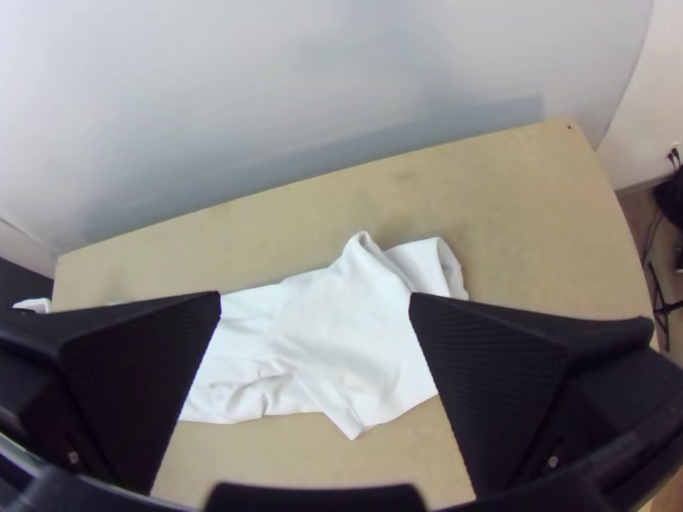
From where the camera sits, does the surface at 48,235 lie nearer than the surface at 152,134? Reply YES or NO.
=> NO
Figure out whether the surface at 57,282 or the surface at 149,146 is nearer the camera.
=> The surface at 149,146
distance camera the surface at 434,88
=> 48.2 centimetres
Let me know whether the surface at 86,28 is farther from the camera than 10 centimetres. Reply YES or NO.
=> YES
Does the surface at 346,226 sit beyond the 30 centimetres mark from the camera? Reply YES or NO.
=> YES
